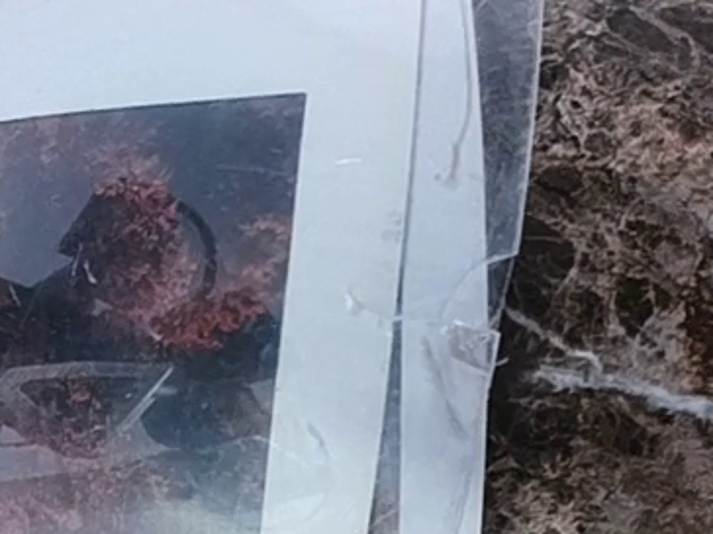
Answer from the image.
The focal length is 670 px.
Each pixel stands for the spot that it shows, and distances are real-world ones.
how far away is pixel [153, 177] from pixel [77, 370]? 5.9cm
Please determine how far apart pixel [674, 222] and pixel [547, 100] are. 3.3cm
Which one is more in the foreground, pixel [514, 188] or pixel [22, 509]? pixel [514, 188]
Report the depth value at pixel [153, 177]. 16.4cm
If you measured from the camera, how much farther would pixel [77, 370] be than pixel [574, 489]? 5.7cm
